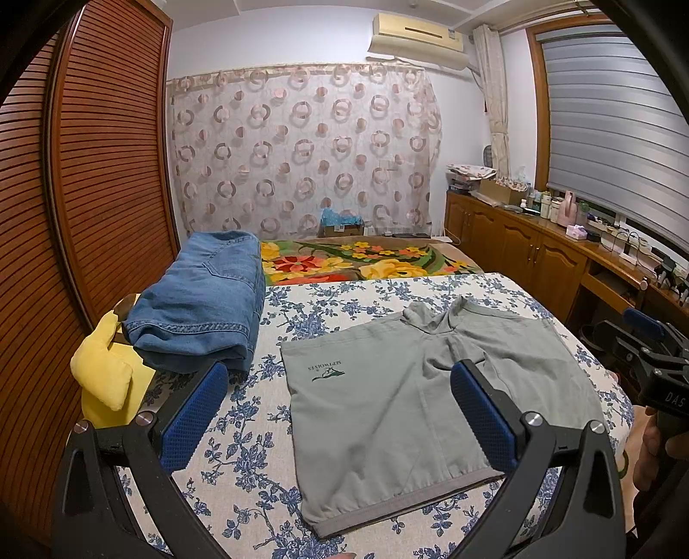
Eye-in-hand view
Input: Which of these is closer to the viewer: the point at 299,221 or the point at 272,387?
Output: That's the point at 272,387.
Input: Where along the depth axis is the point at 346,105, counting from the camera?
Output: About 1.73m from the camera.
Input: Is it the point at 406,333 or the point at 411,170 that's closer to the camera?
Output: The point at 406,333.
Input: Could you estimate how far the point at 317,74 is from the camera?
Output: It's about 1.58m away.
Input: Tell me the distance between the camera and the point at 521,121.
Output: Depth: 1.42m.
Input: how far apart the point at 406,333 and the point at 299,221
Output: Approximately 1.89m.
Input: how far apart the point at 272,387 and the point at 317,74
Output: Around 2.23m.
